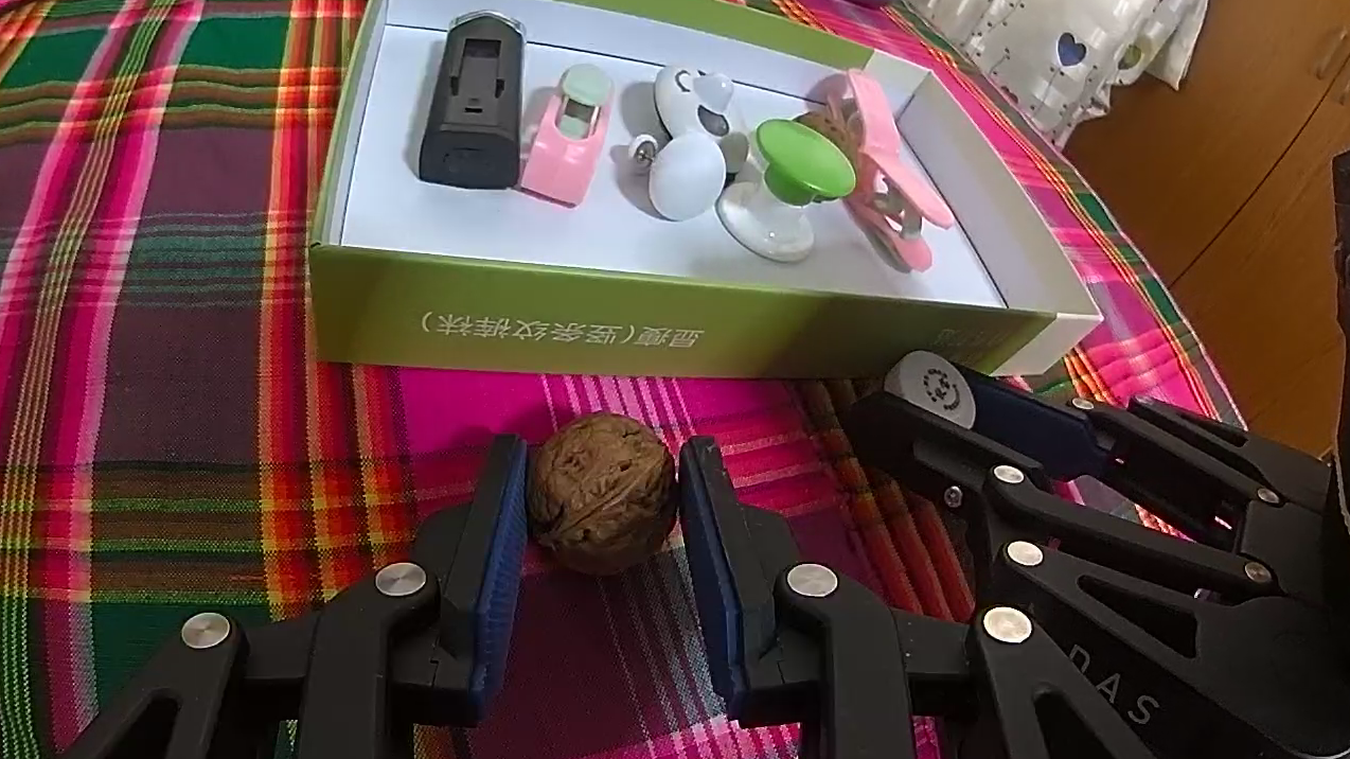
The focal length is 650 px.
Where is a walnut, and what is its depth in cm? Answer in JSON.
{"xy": [600, 498], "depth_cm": 10.6}
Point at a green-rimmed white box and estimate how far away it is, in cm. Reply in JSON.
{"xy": [423, 274], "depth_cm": 11.2}
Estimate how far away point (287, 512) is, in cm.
10.8
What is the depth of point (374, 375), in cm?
13.2
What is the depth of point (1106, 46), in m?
0.685
